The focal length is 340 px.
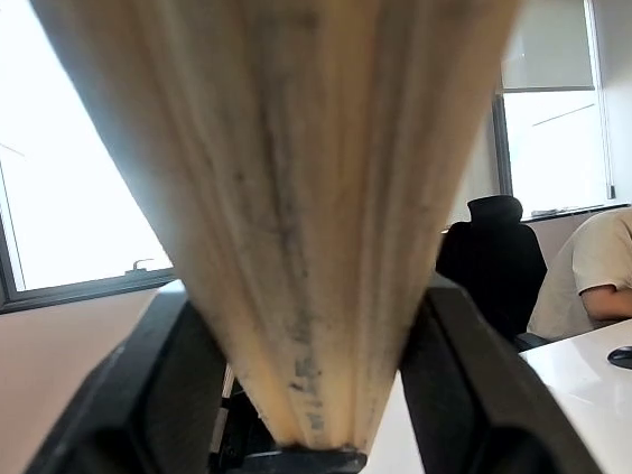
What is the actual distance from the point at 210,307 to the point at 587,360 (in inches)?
33.94

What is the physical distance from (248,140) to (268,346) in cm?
4.2

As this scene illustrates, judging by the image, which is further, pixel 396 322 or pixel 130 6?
pixel 396 322

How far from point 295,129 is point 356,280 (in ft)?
0.090

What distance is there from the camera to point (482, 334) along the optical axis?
6.2 centimetres

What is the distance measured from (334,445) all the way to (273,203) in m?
0.083

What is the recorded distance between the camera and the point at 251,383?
0.261 feet

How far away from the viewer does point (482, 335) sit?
6.1 centimetres

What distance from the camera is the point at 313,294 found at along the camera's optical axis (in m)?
0.060

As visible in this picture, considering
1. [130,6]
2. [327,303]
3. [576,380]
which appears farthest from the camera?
[576,380]

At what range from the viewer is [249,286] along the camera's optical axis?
60 mm

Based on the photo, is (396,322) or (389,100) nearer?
(389,100)

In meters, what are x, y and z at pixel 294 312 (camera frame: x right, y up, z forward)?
(-0.004, -0.014, 0.062)

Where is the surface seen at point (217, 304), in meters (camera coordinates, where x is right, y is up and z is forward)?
(-0.018, -0.013, 0.064)

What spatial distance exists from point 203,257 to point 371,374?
4.6cm

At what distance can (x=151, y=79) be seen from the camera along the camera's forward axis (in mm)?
45

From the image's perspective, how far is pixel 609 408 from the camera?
1.669ft

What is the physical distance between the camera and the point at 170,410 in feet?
0.194

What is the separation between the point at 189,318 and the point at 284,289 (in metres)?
0.020

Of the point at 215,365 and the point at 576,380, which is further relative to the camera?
the point at 576,380

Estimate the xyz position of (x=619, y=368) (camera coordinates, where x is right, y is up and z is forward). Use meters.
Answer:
(0.577, -0.249, 0.621)

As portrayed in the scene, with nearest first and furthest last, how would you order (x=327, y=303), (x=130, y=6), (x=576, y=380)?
(x=130, y=6), (x=327, y=303), (x=576, y=380)

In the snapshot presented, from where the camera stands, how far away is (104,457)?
5.2cm
